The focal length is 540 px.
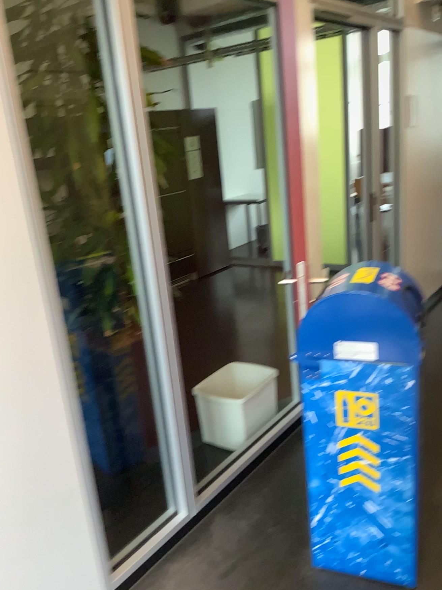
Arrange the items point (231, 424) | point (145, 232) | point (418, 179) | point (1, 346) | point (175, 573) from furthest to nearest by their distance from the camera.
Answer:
point (418, 179)
point (231, 424)
point (175, 573)
point (145, 232)
point (1, 346)

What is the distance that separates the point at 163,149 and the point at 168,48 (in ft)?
1.45

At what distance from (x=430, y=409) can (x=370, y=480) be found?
314 mm

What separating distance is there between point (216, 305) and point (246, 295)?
189mm

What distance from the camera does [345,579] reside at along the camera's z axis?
77.4 inches

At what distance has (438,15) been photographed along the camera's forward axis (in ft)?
12.8

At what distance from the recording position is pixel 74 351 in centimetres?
225

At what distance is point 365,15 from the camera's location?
9.54ft

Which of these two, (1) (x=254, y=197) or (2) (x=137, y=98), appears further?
(1) (x=254, y=197)

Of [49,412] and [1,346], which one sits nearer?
[1,346]

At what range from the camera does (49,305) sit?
5.19 feet

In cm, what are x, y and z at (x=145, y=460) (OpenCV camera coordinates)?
(-36, 79, 259)

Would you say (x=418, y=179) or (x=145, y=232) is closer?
(x=145, y=232)

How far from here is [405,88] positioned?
4287mm

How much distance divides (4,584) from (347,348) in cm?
124

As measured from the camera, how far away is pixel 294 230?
6.17 feet

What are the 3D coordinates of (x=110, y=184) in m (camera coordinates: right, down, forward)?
(-0.50, -0.49, 2.40)

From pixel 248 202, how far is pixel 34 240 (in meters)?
1.42

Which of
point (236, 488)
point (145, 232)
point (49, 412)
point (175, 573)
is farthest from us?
point (236, 488)

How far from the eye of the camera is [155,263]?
1941 millimetres

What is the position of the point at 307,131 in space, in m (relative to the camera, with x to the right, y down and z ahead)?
(0.28, -0.54, 1.77)

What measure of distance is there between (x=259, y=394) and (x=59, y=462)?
1376 mm

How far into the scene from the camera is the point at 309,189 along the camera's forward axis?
183cm
